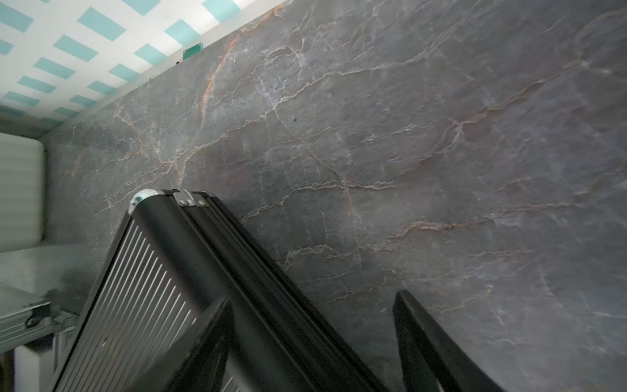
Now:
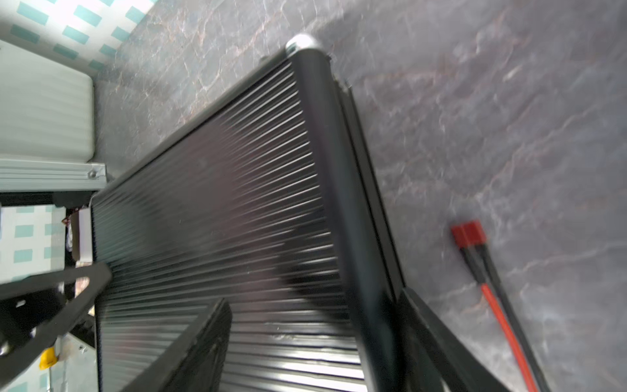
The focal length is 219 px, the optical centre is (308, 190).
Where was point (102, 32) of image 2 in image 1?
[57, 97]
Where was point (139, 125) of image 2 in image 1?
[101, 237]
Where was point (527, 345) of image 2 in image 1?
out of view
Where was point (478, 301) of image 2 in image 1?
out of view
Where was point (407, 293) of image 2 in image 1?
on the gripper
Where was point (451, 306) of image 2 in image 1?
out of view
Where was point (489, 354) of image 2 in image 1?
out of view
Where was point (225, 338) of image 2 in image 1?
on the gripper
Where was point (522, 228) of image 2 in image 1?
out of view
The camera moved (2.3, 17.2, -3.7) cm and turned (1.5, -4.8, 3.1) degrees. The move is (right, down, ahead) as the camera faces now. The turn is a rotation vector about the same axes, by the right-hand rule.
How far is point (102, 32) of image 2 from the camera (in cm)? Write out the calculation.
In image 1: (57, 97)
Lens distortion: small, but non-square pixels can throw off triangulation
Depth by eye ≈ 40.4 cm
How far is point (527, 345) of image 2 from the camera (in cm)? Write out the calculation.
In image 1: out of view, so can't triangulate
Depth by eye ≈ 10.8 cm
